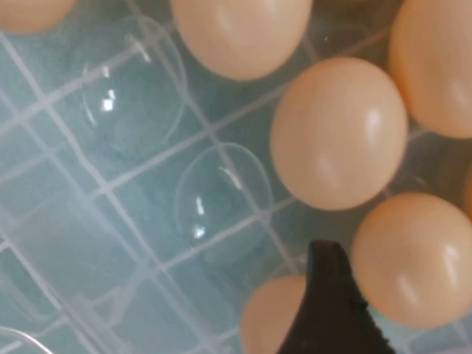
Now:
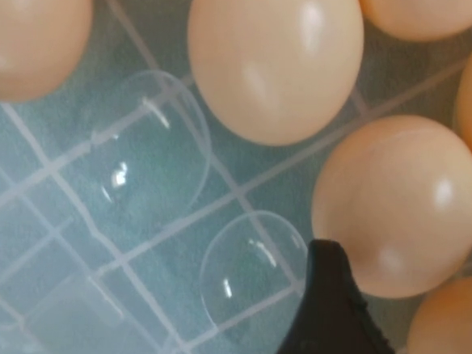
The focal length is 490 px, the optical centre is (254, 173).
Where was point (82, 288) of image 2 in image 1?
[70, 213]
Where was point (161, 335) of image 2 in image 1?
[139, 256]
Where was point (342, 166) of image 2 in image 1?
[293, 97]
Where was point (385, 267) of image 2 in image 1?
[324, 180]
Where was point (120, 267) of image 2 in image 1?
[104, 194]
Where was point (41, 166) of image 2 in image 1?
[37, 99]
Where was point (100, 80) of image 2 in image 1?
[91, 25]
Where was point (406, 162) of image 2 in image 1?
[343, 93]
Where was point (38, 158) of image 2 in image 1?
[34, 93]
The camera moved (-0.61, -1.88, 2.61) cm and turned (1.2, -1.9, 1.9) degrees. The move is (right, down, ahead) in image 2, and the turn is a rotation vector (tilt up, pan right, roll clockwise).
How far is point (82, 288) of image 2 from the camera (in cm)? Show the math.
Match in image 1: (70, 213)
Lens distortion: small
With the camera's turn undone = (70, 213) rotated by (-1.2, 1.9, -1.9) degrees = (90, 229)
Disparity in y = 229 - 288 = -59 px
Pixels from centre = 229 - 173 = 56 px
Depth = (focal length * move down - pixels from centre * move ahead) / disparity = (490 * (-1.88) - 56 * 2.61) / (-59) = (-921.2 - 146.16) / (-59) = -1067.36 / (-59) = 18.1 cm
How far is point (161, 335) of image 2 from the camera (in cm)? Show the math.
Match in image 1: (139, 256)
Lens distortion: small
With the camera's turn undone = (139, 256) rotated by (-1.2, 1.9, -1.9) degrees = (159, 269)
Disparity in y = 269 - 335 = -66 px
Pixels from centre = 269 - 173 = 96 px
Depth = (focal length * move down - pixels from centre * move ahead) / disparity = (490 * (-1.88) - 96 * 2.61) / (-66) = (-921.2 - 250.56) / (-66) = -1171.76 / (-66) = 17.8 cm
